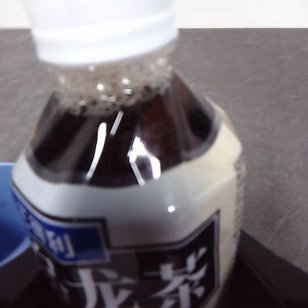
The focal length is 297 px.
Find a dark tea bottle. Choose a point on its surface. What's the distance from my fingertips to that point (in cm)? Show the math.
Where the fingertips would meet: at (148, 219), depth ~ 12.3 cm
Dark tea bottle: at (128, 188), depth ~ 5.5 cm
Ahead = object depth - fingertip depth = 5.5 - 12.3 = -6.8 cm
Right of the fingertips ~ -0.4 cm
Down from the fingertips ~ -2.2 cm
Distance = sqrt(ahead**2 + right**2 + down**2) = sqrt((-6.8)**2 + (-0.4)**2 + (-2.2)**2) = 7.2 cm
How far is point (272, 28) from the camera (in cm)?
52.5
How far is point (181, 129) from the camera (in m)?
0.065
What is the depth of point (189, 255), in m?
0.060
